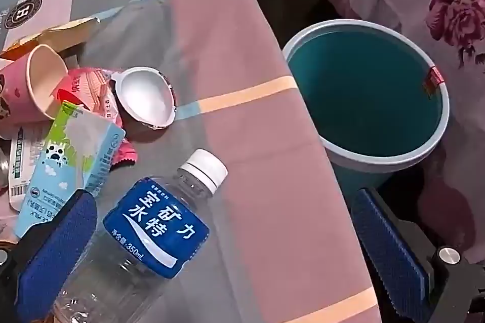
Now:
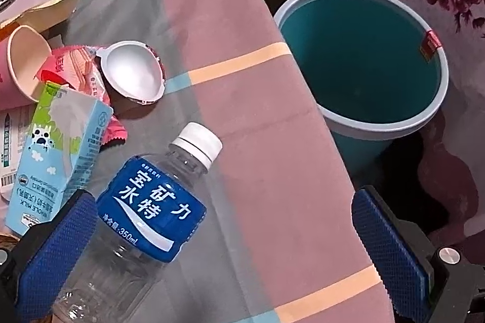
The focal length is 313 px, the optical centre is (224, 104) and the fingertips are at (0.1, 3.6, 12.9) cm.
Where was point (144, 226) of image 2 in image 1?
[150, 243]
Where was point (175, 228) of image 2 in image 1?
[179, 246]
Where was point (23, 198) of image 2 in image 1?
[34, 209]
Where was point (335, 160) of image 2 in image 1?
[334, 191]
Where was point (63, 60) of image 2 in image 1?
[79, 81]
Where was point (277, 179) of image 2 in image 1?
[278, 207]
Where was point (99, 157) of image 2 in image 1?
[109, 176]
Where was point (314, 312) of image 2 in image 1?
out of view
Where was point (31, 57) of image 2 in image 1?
[47, 75]
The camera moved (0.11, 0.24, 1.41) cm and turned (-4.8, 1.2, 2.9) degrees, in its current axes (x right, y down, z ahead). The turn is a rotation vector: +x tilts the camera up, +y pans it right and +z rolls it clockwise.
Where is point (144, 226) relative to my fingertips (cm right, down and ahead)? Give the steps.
In image 1: (150, 243)
Lens distortion: too large to triangulate
Depth by eye ≈ 16.1 cm
Right of the camera ≈ -4.5 cm
Down from the camera ≈ 6.8 cm
Offset = (right, down, depth) − fingertips = (-4.5, 6.8, 16.1) − (0.1, 3.6, 12.9) = (-4.6, 3.2, 3.2) cm
Is that point where the fingertips would close? no
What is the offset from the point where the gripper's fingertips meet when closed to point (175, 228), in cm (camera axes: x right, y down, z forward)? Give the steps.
In image 1: (179, 246)
Lens distortion: too large to triangulate
Depth by eye ≈ 16.9 cm
Right of the camera ≈ -2.8 cm
Down from the camera ≈ 7.1 cm
Offset = (right, down, depth) − fingertips = (-2.8, 7.1, 16.9) − (0.1, 3.6, 12.9) = (-2.9, 3.5, 4.0) cm
Is that point where the fingertips would close? no
